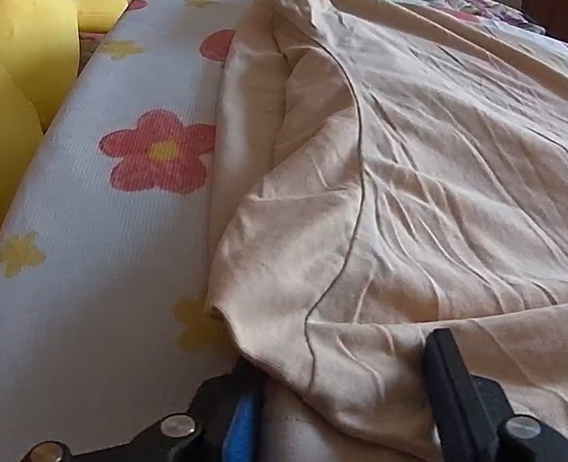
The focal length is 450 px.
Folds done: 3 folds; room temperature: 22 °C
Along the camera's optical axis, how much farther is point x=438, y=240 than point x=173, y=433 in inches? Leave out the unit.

2.5

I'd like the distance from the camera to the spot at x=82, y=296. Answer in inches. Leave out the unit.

5.0

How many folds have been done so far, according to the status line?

3 folds

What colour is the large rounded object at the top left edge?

Yellow

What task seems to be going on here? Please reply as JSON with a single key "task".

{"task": "handling or folding a garment laid out on a flat surface"}

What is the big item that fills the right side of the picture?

It is a piece of fabric that looks like a garment, with visible seams.

